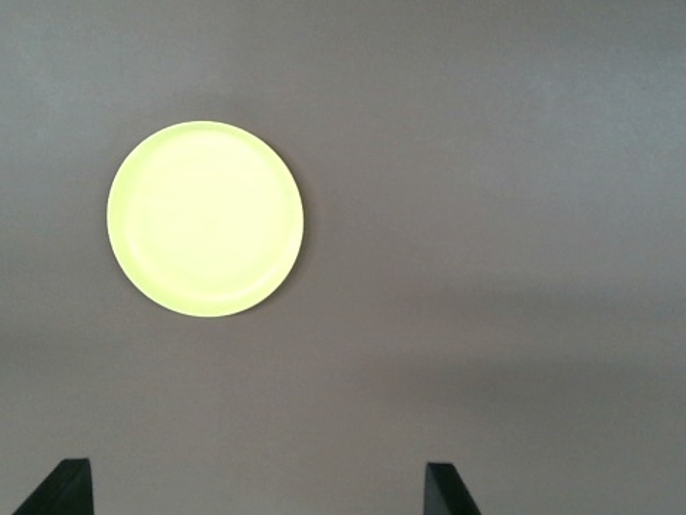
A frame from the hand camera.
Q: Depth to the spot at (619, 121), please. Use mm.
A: about 550 mm
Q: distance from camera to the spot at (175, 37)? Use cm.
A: about 51.4 cm
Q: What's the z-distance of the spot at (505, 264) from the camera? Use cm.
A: about 56.4 cm
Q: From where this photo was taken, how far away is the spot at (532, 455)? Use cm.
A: about 59.4 cm
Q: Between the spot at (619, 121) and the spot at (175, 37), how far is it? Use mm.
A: about 422 mm
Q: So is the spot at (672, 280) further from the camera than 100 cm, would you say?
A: no
